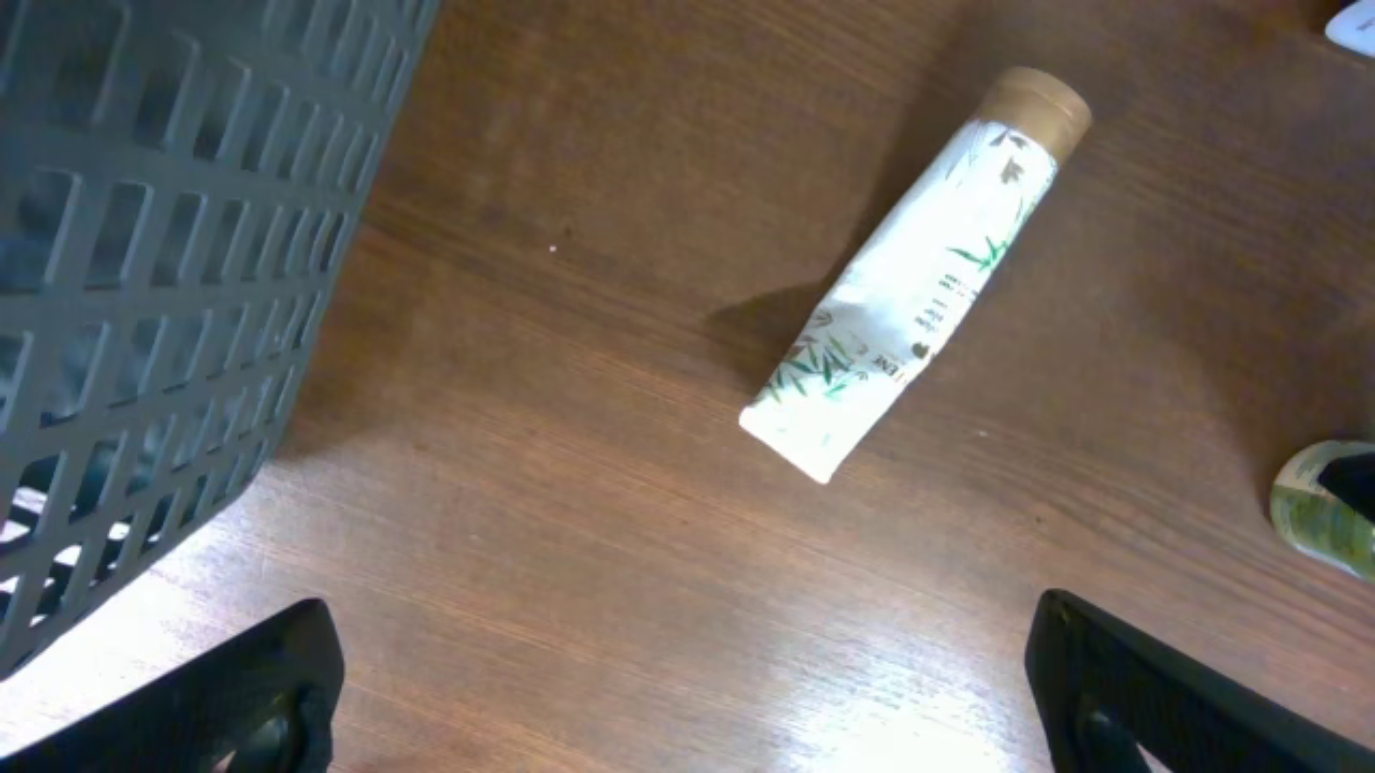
> What depth direction, closer to the camera or farther from it, takes the tube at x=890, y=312 to the grey basket at x=198, y=114?
closer
> Which way, closer to the camera or farther from it, must the grey basket at x=198, y=114 be carried to arrive at the gold cap at x=1034, y=104?
farther
> Check this for me: is the tube wider than 0.03m? True or false?
true
> Image-space vertical direction needed to move the tube onto the gold cap at x=1034, y=104: up or down?
up
> Is the grey basket at x=198, y=114 positioned on the right or on the left of the tube, as seen in the image?
left
